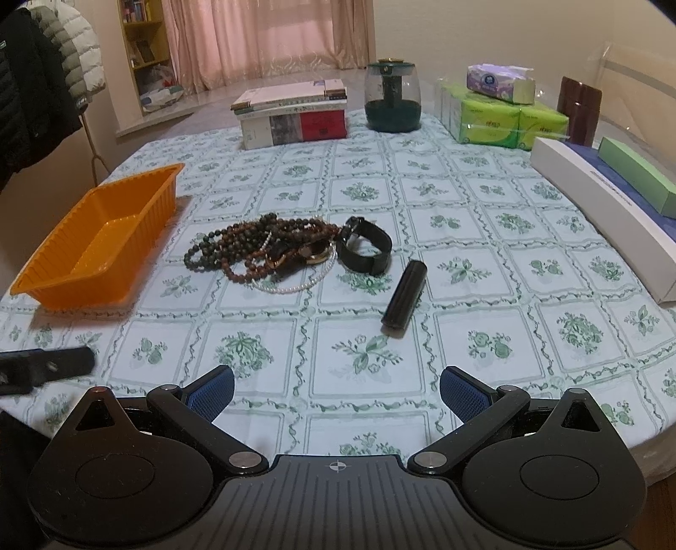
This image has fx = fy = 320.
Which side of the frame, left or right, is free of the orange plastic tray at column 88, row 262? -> right
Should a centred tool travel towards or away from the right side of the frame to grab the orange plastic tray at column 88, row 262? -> away from
